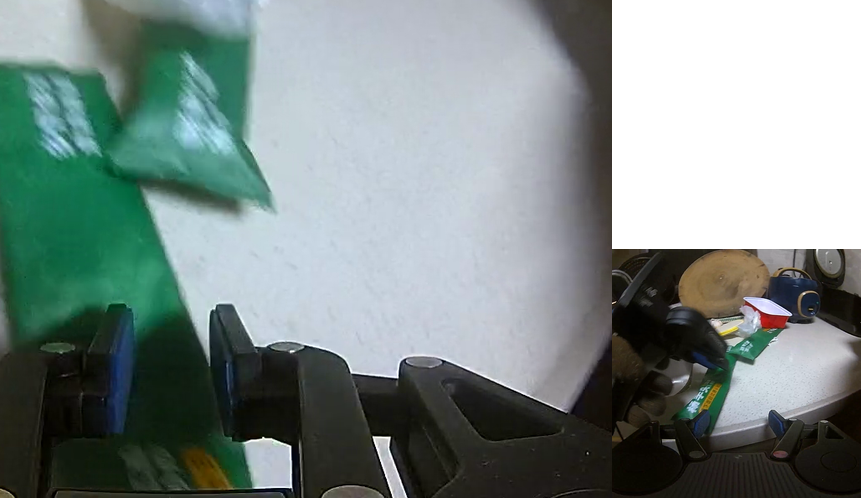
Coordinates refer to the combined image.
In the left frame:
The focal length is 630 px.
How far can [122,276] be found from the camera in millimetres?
174

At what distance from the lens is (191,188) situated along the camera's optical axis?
0.224 meters

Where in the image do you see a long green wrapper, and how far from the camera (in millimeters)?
(73, 219), 181 millimeters

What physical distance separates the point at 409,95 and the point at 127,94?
142 millimetres

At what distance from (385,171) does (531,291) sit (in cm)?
8.5

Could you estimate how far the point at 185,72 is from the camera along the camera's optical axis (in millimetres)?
208

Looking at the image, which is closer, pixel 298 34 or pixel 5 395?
pixel 5 395

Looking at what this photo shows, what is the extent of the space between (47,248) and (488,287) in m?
0.176

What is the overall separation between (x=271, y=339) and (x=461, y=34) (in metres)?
0.249

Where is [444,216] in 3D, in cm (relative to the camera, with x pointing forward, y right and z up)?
(27.0, 6.1, 1.3)

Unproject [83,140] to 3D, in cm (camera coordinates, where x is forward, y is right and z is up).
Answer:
(19.7, -7.3, 3.6)

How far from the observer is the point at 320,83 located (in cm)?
28.3

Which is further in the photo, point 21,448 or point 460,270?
point 460,270

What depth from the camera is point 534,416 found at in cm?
8.3

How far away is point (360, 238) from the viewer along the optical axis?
24.4 cm

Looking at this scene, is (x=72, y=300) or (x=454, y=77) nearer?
(x=72, y=300)

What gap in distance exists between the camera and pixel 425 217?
264 mm

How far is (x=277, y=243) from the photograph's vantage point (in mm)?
227
